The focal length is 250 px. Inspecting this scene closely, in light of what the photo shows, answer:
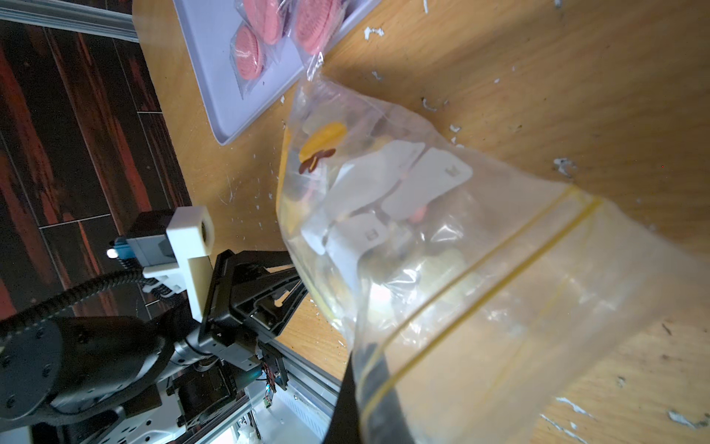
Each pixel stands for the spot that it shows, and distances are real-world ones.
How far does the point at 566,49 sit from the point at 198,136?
54.1 cm

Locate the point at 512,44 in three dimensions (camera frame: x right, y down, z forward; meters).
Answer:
(0.068, -0.072, 0.110)

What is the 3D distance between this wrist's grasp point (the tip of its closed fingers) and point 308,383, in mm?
347

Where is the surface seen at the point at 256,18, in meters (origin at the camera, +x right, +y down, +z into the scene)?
(-0.083, -0.152, 0.200)

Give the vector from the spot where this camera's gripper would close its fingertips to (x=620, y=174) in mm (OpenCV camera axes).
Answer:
(101, -67, 1)

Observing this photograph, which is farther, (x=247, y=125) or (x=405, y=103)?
(x=247, y=125)

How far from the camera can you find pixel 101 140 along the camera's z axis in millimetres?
612

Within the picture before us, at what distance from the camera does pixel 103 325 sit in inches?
7.59

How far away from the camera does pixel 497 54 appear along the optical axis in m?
0.115

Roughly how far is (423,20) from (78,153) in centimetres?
83.2

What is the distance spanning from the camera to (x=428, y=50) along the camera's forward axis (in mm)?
136

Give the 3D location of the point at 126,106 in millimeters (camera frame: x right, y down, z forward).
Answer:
(-609, -277, 646)

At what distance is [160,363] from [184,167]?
0.514 metres

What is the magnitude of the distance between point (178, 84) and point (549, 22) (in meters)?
0.587

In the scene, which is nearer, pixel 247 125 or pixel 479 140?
pixel 479 140

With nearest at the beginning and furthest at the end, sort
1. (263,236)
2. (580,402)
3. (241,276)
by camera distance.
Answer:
1. (580,402)
2. (241,276)
3. (263,236)

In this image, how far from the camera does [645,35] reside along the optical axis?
3.31 inches

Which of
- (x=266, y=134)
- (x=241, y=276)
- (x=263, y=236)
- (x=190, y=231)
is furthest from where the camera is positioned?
(x=263, y=236)

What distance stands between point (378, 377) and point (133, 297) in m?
0.824

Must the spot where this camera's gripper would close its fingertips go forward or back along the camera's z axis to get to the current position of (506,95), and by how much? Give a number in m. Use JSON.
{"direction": "forward", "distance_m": 0.021}

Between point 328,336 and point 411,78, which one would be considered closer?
point 411,78

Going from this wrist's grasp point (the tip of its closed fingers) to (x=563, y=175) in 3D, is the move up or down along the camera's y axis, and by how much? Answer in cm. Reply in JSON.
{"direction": "up", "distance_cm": 6.9}

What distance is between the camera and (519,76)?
0.363 ft

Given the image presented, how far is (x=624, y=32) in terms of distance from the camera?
0.087m

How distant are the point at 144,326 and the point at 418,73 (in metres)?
0.292

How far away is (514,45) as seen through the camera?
0.358 ft

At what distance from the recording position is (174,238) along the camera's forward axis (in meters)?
0.177
